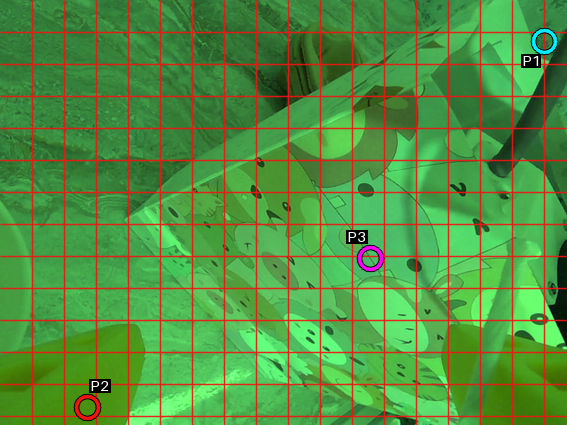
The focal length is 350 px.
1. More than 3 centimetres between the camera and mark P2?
yep
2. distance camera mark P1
64.9 centimetres
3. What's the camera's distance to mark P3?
15.5 centimetres
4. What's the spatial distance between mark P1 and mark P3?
75.0 centimetres
